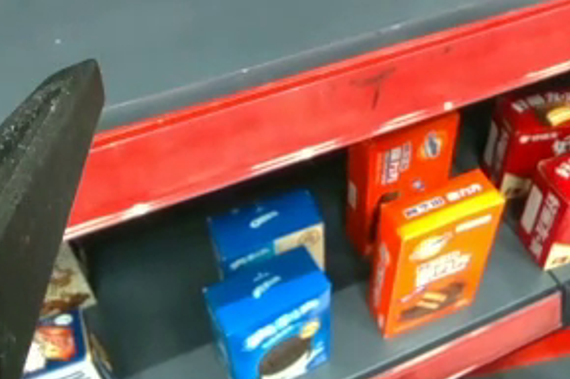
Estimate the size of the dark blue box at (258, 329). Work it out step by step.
Physical size ≈ 9.9 cm
Endpoints: (218, 344), (329, 304)
Apparent size = √((329 − 218)² + (344 − 304)²) = 118 px
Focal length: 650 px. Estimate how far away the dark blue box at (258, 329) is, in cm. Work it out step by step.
Depth = focal length × physical size ÷ apparent size = 650 × 9.9 ÷ 118 = 54.5 cm
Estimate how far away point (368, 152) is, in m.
0.606
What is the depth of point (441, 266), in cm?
58.5
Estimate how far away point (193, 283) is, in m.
0.686
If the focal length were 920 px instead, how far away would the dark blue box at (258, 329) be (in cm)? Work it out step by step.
Depth = focal length × physical size ÷ apparent size = 920 × 9.9 ÷ 118 = 77.2 cm
